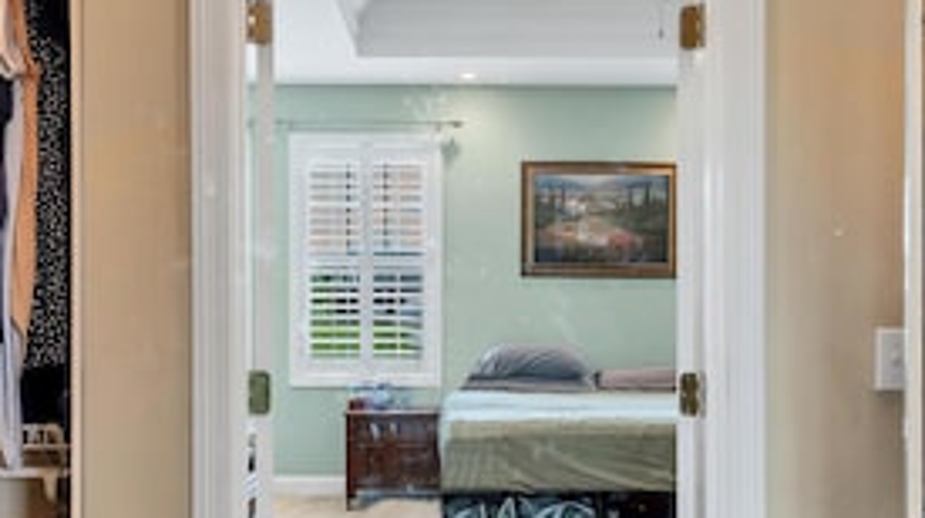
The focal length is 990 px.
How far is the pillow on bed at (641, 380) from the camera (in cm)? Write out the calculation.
Endpoints: (595, 380), (677, 380)
Actual span: about 26.2 cm
Apparent span = 677 - 595 = 82 px
Distance from the camera = focal length * actual span / apparent span = 990 * 26.2 / 82 = 316.3 cm
